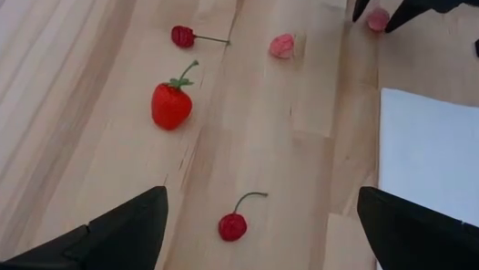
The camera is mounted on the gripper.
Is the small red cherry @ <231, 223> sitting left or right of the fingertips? I'd say left.
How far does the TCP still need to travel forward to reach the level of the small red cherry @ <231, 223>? 12.7 centimeters in the pointing direction.
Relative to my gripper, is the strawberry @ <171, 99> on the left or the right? Left, as far as I can tell.
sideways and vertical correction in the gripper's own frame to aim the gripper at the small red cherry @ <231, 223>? Go 1.5 centimeters left and 9.3 centimeters down.
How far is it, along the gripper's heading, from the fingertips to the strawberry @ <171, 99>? 18.0 centimeters more.
